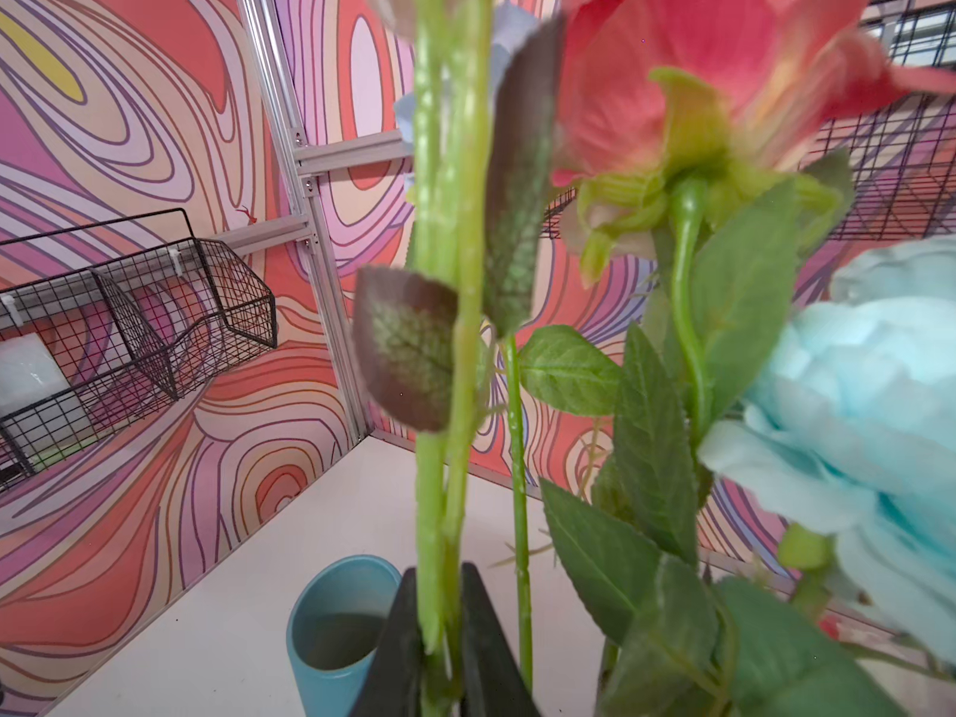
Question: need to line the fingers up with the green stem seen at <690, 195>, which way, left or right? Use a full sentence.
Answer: In this image, the green stem seen at <690, 195> sits on the gripper's right.

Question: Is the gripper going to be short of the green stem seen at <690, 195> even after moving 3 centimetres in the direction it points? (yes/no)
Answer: Yes.

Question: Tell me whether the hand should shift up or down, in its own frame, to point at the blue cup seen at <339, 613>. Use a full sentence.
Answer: In the gripper's frame, pointing straight at the blue cup seen at <339, 613> requires the gripper to move down.

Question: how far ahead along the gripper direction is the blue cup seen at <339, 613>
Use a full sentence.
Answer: Moving straight along its axis, the tool tip reaches the level of the blue cup seen at <339, 613> after 10.4 centimetres.

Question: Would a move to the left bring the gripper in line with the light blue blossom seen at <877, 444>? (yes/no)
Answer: No.

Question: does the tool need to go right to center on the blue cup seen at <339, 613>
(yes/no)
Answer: No.

